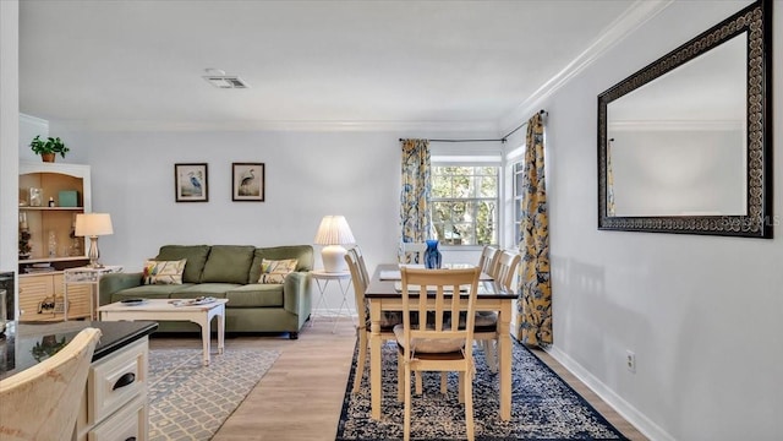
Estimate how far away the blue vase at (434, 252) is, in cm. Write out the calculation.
Edges: (432, 239), (432, 269)
True span ≈ 22.6 cm
Span in the image = 269 − 239 = 30 px
Focal length ≈ 440 px
Distance from the camera = focal length × true span ÷ span in the image = 440 × 22.6 ÷ 30 = 331.5 cm
